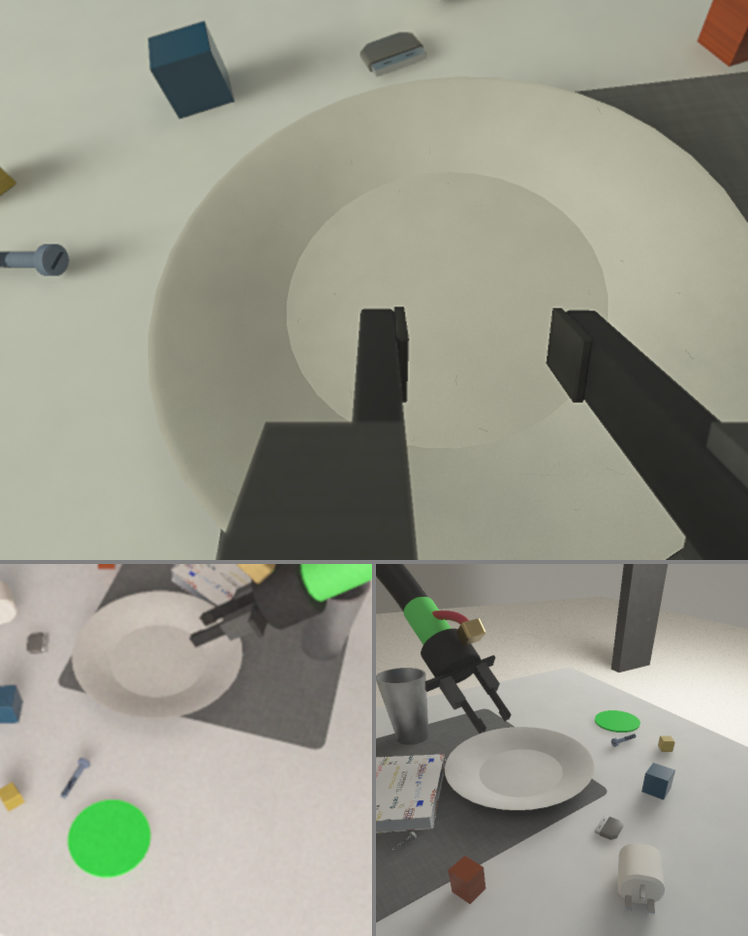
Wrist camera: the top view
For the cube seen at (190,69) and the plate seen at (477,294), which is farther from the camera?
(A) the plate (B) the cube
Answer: B
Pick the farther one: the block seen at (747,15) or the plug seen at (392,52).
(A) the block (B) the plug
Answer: B
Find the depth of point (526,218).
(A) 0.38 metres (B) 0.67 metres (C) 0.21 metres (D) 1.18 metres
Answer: C
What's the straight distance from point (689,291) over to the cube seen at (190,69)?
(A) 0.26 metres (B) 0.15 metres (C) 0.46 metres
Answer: A
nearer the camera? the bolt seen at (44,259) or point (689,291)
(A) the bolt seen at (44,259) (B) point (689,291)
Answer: B
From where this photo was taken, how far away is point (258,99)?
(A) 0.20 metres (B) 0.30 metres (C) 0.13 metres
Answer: B
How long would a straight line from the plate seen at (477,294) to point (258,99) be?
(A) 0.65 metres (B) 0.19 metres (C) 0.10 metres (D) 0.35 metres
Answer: B
